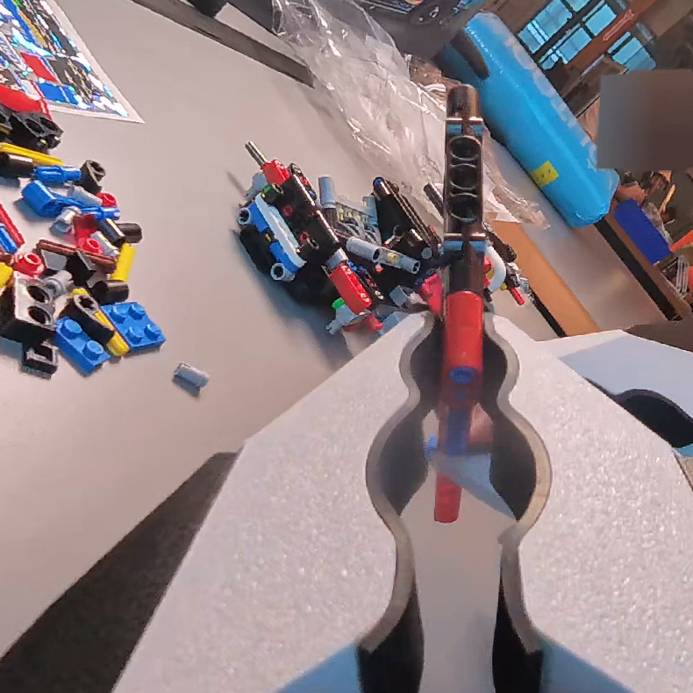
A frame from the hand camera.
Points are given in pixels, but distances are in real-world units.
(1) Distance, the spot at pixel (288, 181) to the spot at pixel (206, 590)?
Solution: 27.5 centimeters
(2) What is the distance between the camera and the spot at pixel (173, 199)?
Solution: 31.6 centimeters
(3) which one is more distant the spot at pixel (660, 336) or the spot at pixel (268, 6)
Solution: The spot at pixel (268, 6)
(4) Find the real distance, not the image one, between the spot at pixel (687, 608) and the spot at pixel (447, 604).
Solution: 20.4 centimeters
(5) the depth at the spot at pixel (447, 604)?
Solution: 25.9 centimeters
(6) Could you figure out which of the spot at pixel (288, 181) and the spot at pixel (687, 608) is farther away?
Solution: The spot at pixel (288, 181)
